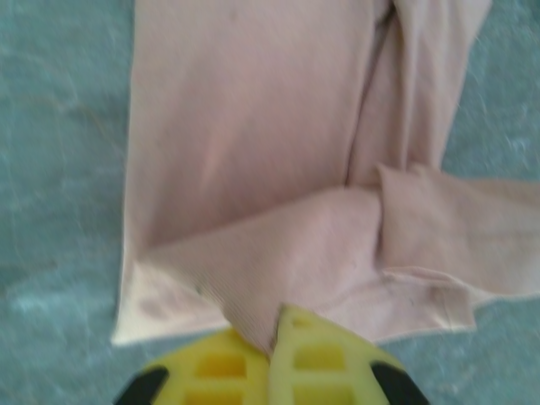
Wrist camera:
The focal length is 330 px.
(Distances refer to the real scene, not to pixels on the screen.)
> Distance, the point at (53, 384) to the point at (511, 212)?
around 247 mm
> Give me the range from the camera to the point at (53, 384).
around 180 mm
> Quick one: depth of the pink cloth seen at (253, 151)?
around 191 mm
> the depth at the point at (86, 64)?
around 153 mm
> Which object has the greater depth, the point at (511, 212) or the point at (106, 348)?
the point at (106, 348)
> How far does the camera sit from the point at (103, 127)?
around 161 mm
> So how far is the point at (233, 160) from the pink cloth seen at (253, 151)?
around 13 mm
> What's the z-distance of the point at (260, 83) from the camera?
around 182 mm
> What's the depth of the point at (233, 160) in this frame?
around 188 mm
